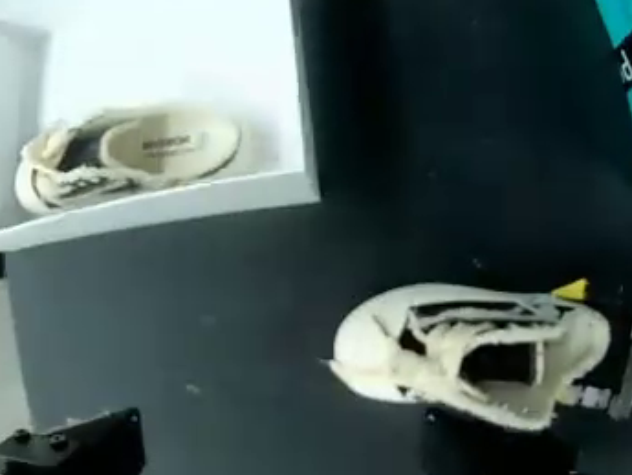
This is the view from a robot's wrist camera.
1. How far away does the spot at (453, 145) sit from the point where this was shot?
34.9 centimetres.
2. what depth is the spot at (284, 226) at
35.5 centimetres.
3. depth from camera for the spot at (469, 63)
34.9 centimetres.
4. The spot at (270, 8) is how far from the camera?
35.8 centimetres.
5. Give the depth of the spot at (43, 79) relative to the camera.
37.6 centimetres.
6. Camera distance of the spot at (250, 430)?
35.3 centimetres.
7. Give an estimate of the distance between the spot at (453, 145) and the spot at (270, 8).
23.3 centimetres.
